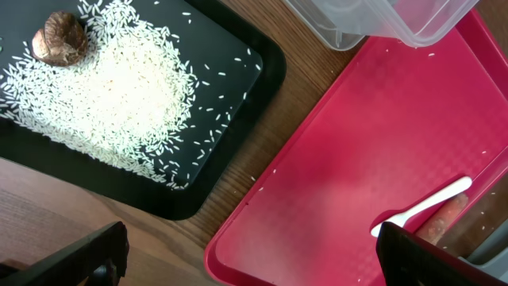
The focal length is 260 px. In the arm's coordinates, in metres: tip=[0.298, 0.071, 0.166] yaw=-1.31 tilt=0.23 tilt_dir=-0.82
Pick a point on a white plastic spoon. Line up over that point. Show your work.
White plastic spoon: pixel (461, 185)
Going straight down, the gripper lands at: (218, 118)
Gap right in the picture ≈ 0.335 m
Gap up in the picture ≈ -0.111 m
Picture right, in the arm's axes = (cos(yaw), sin(yaw)) = (cos(-1.31), sin(-1.31)) = (0.258, -0.966)
Picture up, in the arm's axes = (-sin(yaw), cos(yaw)) = (0.966, 0.258)
Move = gap right × picture right + gap up × picture up = 0.335 × (0.258, -0.966) + (-0.111) × (0.966, 0.258) = (-0.021, -0.352) m
Target = tip + move = (0.298, 0.071) + (-0.021, -0.352) = (0.277, -0.281) m
Distance to move = √((-0.021)² + (-0.352)²) = 0.353 m
Lined up to begin with (within 0.02 m)? 0.353 ≥ 0.02, so no
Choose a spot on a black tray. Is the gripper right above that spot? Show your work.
Black tray: pixel (217, 38)
Going straight down, the gripper lands at: (218, 118)
Gap right in the picture ≈ 0.002 m
Gap up in the picture ≈ 0.074 m
Picture right, in the arm's axes = (cos(yaw), sin(yaw)) = (cos(-1.31), sin(-1.31)) = (0.258, -0.966)
Picture up, in the arm's axes = (-sin(yaw), cos(yaw)) = (0.966, 0.258)
Move = gap right × picture right + gap up × picture up = 0.002 × (0.258, -0.966) + 0.074 × (0.966, 0.258) = (0.072, 0.017) m
Target = tip + move = (0.298, 0.071) + (0.072, 0.017) = (0.370, 0.088) m
Distance to move = √(0.072² + 0.017²) = 0.074 m
Lined up (within 0.02 m)? 0.074 ≥ 0.02, so no
